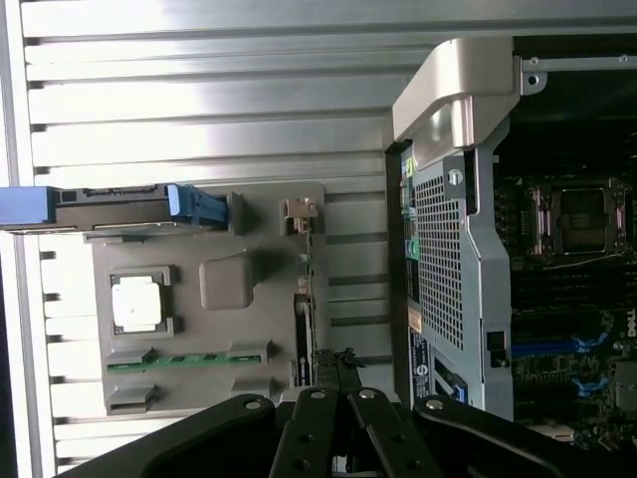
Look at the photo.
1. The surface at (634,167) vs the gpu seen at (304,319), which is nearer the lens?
The gpu seen at (304,319)
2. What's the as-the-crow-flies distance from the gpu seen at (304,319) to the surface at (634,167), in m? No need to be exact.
0.34 m
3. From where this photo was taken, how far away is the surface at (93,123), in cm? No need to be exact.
37 cm
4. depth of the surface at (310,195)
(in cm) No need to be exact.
37 cm
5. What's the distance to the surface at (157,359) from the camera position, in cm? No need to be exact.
35 cm
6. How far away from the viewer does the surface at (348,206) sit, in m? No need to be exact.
0.38 m
